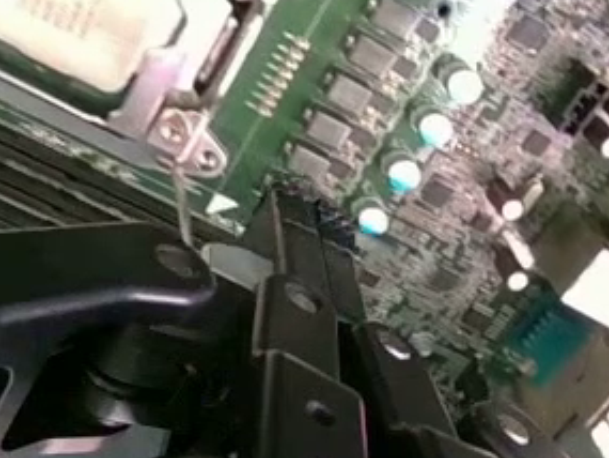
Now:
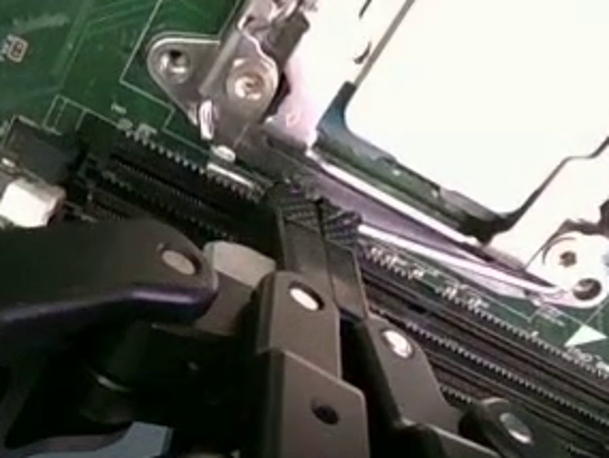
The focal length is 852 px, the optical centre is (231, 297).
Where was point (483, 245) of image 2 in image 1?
[106, 121]
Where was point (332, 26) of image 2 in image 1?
out of view
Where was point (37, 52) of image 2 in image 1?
out of view
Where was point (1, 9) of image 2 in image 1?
out of view
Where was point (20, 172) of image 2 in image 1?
out of view
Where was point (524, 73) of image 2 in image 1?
out of view
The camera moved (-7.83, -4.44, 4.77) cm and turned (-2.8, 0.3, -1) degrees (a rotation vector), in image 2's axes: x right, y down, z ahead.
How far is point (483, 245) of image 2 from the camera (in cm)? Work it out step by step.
Same point in image 1: (106, 121)
Lens distortion: small
With the camera's turn undone = (106, 121) rotated by (2.8, -0.3, 1) degrees = (103, 75)
Shift in x = 103 - 483 = -380 px
Pixels from centre = 103 - 231 = -128 px
Depth = (focal length × move right - pixels from centre × move ahead) / shift = (852 × (-7.83) - (-128) × 4.77) / (-380) = (-6671.16 - (-610.56)) / (-380) = -6060.6 / (-380) = 15.9 cm
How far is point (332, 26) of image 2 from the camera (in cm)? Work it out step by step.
Same point in image 1: out of view, so can't triangulate
Estimated depth ≈ 13.7 cm
